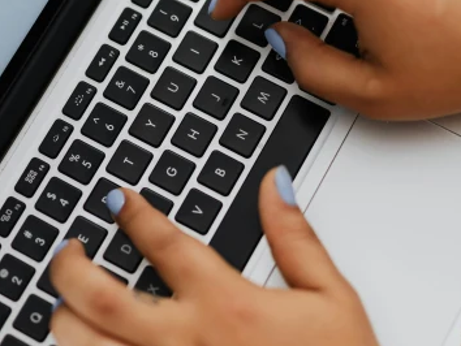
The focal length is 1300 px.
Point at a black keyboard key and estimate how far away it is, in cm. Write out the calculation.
Pixel: (271, 155)
Endpoints: (224, 258), (311, 103)
Apparent span = √((311 − 224)² + (258 − 103)²) = 178 px
Real span ≈ 7.2 cm
Depth = focal length × real span / apparent span = 1300 × 7.2 / 178 = 52.6 cm
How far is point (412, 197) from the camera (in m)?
0.521
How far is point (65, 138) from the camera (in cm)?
53.0
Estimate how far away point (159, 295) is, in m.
0.510
